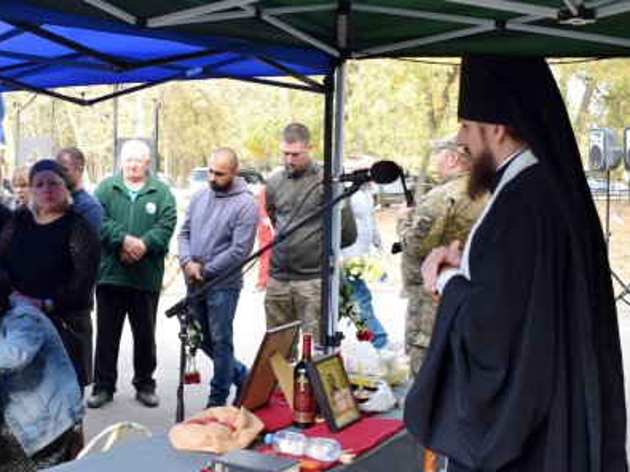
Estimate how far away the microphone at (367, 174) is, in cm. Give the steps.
Opposite edges: (339, 176), (403, 173)
Actual size across the line of sight ≈ 22.4 cm
Apparent size = √((403 − 339)² + (176 − 173)²) = 64 px
Focal length ≈ 900 px
Depth = focal length × actual size / apparent size = 900 × 22.4 / 64 = 315.0 cm
